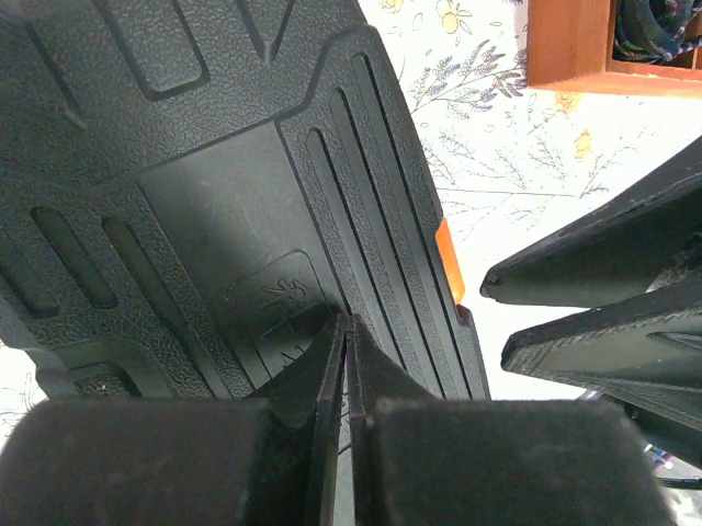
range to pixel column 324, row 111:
12.9 cm
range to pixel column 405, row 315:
16.0 cm
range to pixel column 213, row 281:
12.4 cm
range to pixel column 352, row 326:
12.9 cm
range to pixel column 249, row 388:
13.7 cm
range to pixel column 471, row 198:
25.1 cm
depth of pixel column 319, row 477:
6.1 cm
